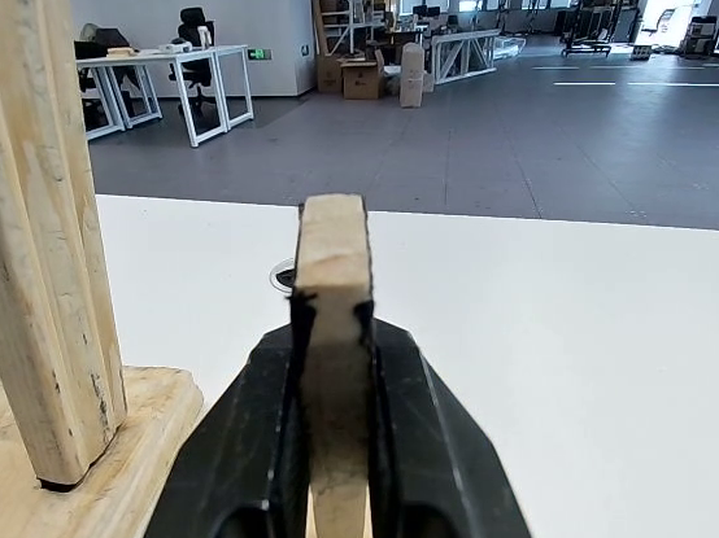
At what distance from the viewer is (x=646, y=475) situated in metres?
0.160

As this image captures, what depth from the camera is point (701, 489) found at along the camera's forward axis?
0.155 metres

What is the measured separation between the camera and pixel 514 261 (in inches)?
11.65

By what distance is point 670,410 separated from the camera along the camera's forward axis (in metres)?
0.187

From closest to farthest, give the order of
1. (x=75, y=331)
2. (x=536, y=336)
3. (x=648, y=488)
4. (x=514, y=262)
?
(x=75, y=331) → (x=648, y=488) → (x=536, y=336) → (x=514, y=262)

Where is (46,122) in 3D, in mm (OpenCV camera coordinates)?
(-78, -36, 99)

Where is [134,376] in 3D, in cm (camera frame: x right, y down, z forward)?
(-10.4, 5.0, 17.4)

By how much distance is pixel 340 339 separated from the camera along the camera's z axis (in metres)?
0.063

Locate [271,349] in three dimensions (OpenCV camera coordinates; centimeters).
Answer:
(-1.7, 1.6, 7.5)

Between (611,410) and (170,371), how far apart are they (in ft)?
0.688

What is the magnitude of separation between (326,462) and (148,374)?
0.451 ft

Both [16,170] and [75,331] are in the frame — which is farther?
[75,331]

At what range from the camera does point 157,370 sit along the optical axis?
178 millimetres

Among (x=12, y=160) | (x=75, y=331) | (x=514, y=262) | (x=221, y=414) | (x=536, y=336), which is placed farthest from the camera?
(x=514, y=262)

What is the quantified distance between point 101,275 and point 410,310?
172mm

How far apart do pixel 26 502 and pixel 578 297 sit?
0.970ft

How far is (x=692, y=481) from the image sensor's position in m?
0.158

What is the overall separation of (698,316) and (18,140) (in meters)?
0.324

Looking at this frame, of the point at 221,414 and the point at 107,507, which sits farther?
the point at 107,507

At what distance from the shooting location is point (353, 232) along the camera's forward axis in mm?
74

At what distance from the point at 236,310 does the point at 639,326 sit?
9.63 inches

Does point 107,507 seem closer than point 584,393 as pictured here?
Yes

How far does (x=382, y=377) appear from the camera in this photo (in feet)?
0.223
